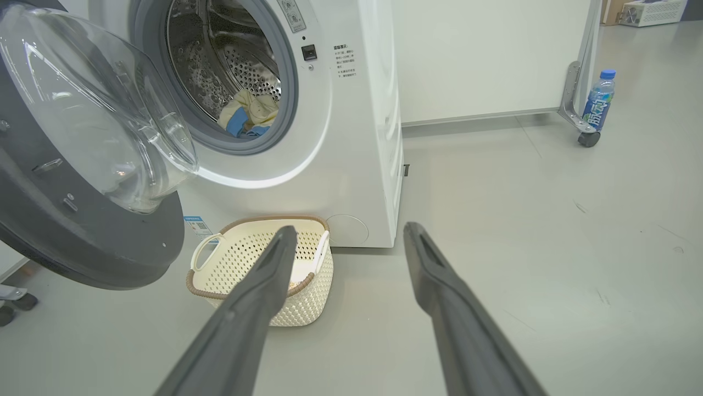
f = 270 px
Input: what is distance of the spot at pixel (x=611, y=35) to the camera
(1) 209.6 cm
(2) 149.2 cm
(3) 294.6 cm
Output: 1
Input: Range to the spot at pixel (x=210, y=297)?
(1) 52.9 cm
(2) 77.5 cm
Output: 1
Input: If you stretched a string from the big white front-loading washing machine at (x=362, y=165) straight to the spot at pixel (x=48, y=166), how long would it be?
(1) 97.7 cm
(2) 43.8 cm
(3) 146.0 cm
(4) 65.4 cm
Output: 2
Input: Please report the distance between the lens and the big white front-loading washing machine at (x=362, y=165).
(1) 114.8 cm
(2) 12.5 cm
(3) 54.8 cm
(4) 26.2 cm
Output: 3
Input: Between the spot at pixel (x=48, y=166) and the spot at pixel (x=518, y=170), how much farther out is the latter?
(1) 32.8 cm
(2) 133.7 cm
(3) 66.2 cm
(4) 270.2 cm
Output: 3
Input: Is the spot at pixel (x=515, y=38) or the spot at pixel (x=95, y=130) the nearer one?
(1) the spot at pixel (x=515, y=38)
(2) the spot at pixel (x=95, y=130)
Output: 2
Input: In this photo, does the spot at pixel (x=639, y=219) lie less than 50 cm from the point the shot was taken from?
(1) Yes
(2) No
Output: 2
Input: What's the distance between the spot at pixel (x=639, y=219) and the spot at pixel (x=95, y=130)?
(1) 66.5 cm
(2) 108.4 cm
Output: 2
